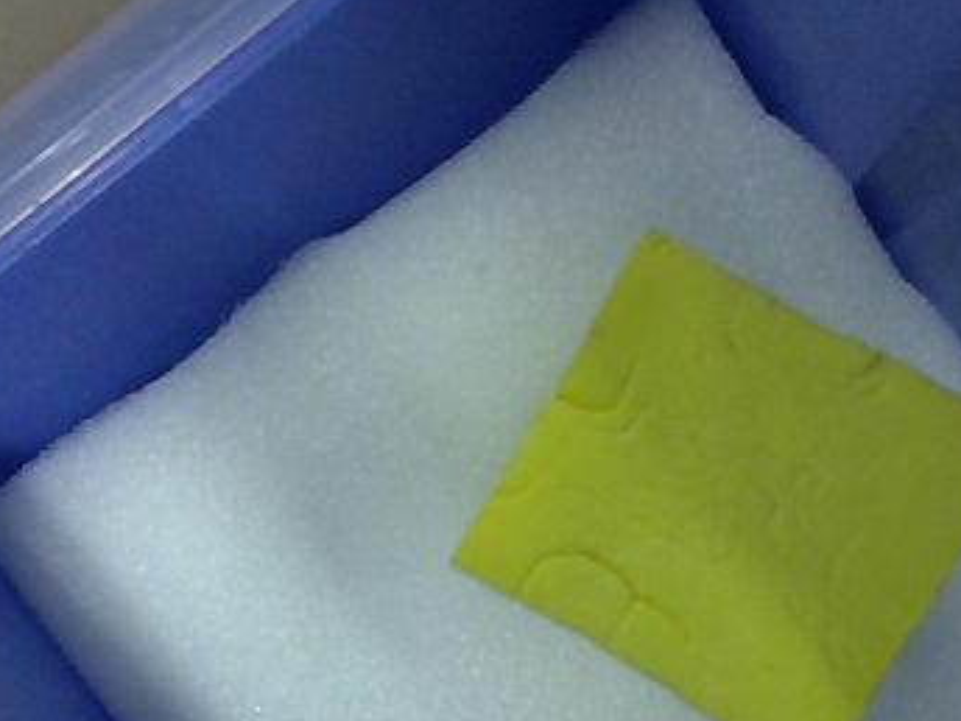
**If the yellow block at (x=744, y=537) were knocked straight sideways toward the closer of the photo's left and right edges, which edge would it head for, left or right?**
right

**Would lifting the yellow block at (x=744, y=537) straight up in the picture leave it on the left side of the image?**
no

